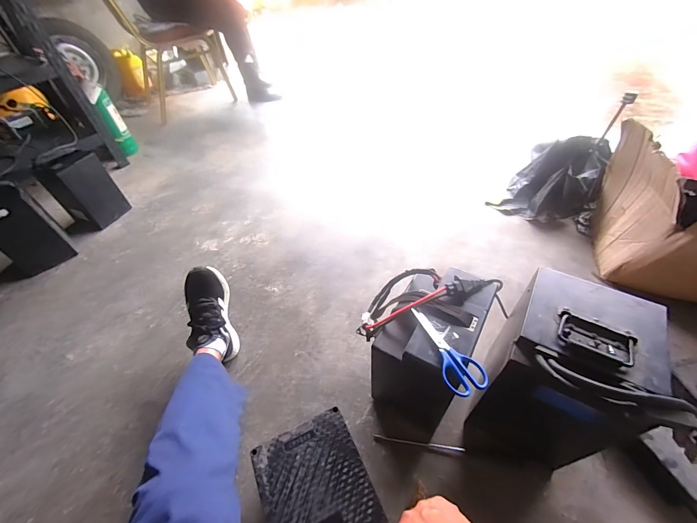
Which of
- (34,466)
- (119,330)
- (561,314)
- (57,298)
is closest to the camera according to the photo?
(561,314)

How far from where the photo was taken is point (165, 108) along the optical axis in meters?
1.840

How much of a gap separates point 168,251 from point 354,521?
1027 millimetres

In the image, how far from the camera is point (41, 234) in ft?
3.578

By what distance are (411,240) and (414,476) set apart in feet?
2.336

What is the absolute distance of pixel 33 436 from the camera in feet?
2.491

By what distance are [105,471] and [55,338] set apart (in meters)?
0.460

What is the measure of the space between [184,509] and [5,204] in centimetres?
113.6

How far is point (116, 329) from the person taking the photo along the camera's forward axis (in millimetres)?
944

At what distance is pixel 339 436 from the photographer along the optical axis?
1.899ft

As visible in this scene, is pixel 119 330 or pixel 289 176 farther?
pixel 289 176

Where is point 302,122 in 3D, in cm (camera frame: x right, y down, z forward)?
(-27.0, -81.2, 183.7)

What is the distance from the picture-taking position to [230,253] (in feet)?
3.728

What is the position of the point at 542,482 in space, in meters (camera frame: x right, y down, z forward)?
(0.381, 0.433, 0.616)

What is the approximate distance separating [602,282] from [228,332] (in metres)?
1.059

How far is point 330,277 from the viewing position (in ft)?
3.370

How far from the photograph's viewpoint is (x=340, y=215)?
1.247 meters

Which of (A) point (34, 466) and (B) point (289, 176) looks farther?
(B) point (289, 176)

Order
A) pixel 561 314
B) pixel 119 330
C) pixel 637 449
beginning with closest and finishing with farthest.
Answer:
pixel 561 314 < pixel 637 449 < pixel 119 330

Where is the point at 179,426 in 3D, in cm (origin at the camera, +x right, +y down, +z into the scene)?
(-28.3, 27.6, 52.6)

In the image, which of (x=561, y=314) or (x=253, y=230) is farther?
(x=253, y=230)

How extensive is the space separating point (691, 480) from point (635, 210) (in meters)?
0.643

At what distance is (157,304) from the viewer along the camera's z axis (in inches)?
38.76
